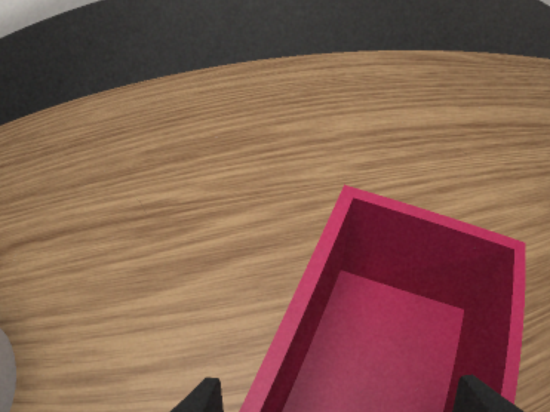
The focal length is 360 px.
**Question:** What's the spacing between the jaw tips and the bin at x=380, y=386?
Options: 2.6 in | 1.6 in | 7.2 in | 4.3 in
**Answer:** 2.6 in

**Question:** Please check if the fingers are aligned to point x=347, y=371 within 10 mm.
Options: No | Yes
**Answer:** No

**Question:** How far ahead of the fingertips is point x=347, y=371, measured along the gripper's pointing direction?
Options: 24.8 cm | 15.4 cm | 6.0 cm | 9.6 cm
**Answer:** 6.0 cm

